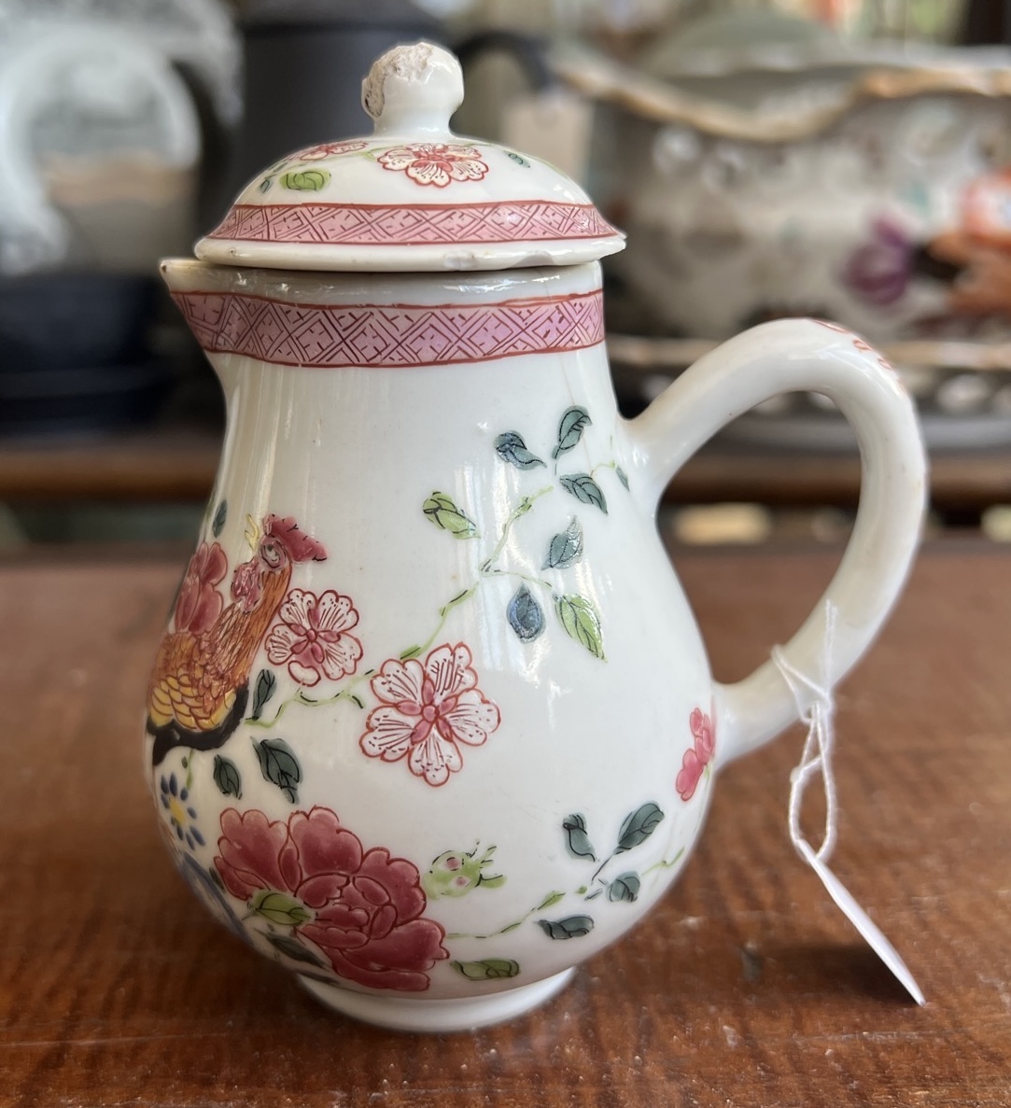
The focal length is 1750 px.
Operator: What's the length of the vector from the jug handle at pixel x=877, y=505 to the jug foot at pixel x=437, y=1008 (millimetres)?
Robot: Around 91 mm.
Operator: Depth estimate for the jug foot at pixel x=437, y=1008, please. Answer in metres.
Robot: I'd estimate 0.24 m.
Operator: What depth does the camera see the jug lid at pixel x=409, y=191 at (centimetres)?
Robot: The jug lid at pixel x=409, y=191 sits about 21 cm away.
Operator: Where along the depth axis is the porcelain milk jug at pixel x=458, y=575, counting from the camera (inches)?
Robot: 9 in from the camera.
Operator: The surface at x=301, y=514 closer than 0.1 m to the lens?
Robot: No.
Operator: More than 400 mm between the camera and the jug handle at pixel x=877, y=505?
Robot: No.
